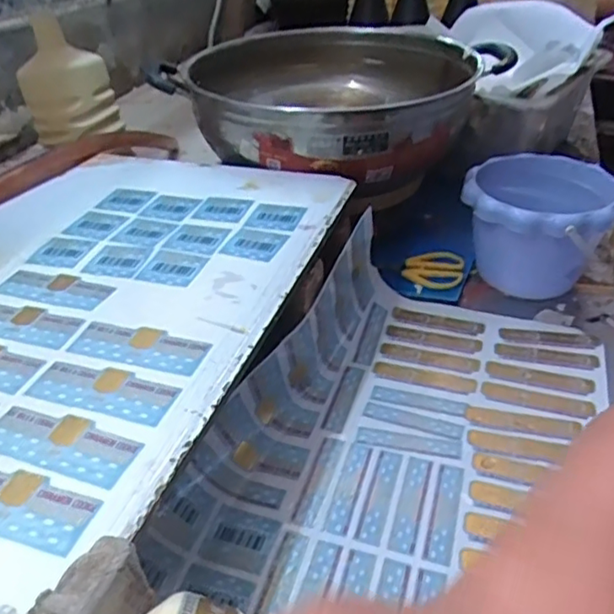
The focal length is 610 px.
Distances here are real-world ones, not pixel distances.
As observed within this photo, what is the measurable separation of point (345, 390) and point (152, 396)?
0.224 m

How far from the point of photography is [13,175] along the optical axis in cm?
59.6

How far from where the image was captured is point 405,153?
61.7 cm

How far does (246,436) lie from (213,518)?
0.229 feet

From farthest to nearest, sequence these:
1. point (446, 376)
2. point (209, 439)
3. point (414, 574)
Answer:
point (446, 376) → point (209, 439) → point (414, 574)

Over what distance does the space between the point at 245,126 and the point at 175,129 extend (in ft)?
1.513

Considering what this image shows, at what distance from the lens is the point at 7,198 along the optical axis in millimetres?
590

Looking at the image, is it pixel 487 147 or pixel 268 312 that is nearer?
pixel 268 312

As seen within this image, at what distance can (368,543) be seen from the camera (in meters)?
0.427

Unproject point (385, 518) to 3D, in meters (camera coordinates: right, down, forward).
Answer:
(0.056, 0.152, 0.442)

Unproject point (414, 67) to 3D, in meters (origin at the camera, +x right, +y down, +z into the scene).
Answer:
(0.132, -0.294, 0.755)

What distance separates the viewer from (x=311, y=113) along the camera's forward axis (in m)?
0.559

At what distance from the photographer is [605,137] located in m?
2.098

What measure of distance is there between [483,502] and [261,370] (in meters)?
0.192

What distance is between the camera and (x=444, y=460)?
0.482 meters

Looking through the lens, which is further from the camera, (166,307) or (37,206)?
(37,206)

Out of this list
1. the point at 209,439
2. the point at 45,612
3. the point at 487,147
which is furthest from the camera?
the point at 487,147

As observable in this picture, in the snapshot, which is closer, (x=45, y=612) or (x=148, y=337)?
(x=45, y=612)

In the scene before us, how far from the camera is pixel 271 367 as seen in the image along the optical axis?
490 mm

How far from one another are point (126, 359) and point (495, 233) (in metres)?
0.397

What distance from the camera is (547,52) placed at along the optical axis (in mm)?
891

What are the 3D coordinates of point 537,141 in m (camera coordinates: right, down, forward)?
(0.335, -0.241, 0.893)

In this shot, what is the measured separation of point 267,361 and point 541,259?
31.8 cm
